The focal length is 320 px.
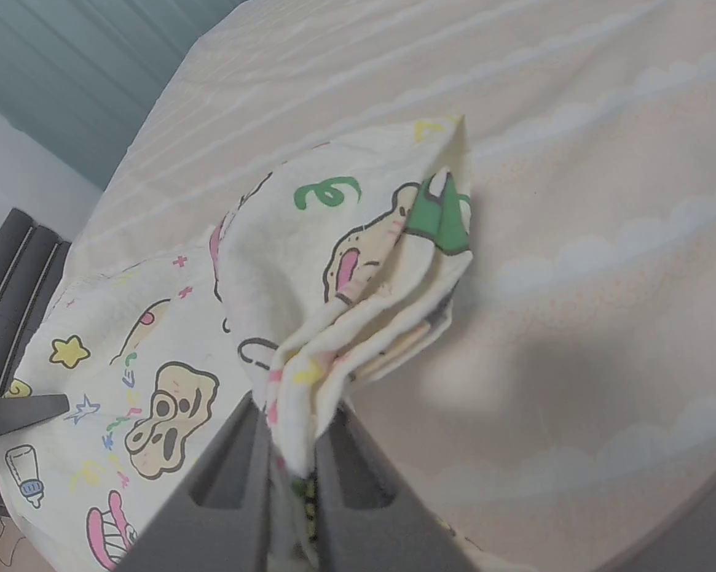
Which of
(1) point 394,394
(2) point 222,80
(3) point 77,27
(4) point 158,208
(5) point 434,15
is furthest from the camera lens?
(3) point 77,27

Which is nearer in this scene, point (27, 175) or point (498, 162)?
point (498, 162)

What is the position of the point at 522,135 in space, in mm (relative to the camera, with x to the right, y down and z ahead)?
(95, -78, 160)

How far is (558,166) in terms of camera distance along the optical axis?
14.5cm

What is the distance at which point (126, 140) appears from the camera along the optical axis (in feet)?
4.65

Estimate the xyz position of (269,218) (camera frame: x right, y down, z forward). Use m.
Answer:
(-0.026, -0.020, 0.092)

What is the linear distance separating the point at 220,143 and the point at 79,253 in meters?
0.34

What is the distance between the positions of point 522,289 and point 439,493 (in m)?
0.08

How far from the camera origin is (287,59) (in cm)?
34.7

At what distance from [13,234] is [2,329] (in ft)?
1.79

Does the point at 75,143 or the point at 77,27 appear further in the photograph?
the point at 75,143

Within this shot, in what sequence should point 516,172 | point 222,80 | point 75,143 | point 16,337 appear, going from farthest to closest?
point 75,143 > point 16,337 > point 222,80 > point 516,172

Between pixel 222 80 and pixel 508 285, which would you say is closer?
pixel 508 285

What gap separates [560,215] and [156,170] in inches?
19.26

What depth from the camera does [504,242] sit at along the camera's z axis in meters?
0.14

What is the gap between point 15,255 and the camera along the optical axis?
1.07 m

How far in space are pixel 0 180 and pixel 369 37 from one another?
6.867 ft

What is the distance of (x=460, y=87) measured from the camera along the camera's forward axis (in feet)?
0.64

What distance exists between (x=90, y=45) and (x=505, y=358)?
74.86 inches

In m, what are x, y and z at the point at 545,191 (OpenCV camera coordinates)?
(0.093, -0.042, 0.144)

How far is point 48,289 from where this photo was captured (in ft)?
4.08

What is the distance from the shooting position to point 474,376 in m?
0.12

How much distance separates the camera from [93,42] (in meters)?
0.87
